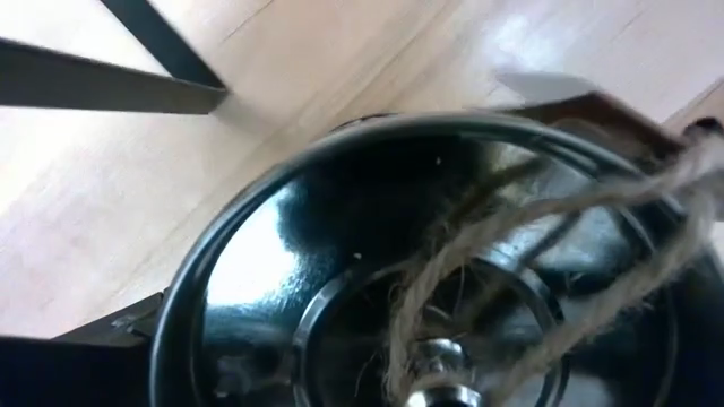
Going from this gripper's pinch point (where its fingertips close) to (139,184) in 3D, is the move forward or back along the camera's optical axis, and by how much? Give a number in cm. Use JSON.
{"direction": "forward", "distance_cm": 2.5}

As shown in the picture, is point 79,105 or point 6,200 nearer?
point 79,105

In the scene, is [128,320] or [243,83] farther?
[243,83]

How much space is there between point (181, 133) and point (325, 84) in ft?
0.179

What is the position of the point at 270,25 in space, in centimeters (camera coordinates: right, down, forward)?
(-3.2, -6.1, 12.2)

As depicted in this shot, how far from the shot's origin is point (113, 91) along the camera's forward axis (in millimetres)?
70

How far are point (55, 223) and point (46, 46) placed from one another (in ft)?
0.207

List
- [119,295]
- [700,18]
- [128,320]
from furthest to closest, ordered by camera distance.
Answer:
[119,295] → [700,18] → [128,320]

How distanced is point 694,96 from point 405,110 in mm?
103

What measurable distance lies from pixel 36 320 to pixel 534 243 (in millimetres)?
188

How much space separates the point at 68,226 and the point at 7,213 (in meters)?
0.022

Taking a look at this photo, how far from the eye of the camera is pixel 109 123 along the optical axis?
0.424 ft

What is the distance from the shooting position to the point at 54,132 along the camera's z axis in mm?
130

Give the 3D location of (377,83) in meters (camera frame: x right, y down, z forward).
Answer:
(0.004, -0.043, 0.127)

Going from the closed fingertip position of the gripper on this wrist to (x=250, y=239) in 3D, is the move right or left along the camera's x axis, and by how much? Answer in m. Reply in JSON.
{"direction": "left", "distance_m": 0.033}

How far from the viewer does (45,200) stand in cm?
13.6

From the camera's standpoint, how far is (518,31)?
123 mm

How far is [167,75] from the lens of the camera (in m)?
0.124

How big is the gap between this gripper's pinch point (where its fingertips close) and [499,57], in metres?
0.081

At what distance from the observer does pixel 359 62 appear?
0.126 meters

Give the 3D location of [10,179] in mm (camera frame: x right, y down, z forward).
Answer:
(-130, -10, 133)

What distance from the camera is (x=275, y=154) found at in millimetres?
133

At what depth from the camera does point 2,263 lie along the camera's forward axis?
142 millimetres

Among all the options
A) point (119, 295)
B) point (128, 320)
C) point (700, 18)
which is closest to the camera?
point (128, 320)

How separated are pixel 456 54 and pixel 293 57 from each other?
0.056 meters

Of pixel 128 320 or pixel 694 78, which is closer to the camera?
pixel 128 320

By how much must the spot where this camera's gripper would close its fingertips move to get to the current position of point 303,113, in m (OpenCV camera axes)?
(-0.032, -0.052, 0.020)
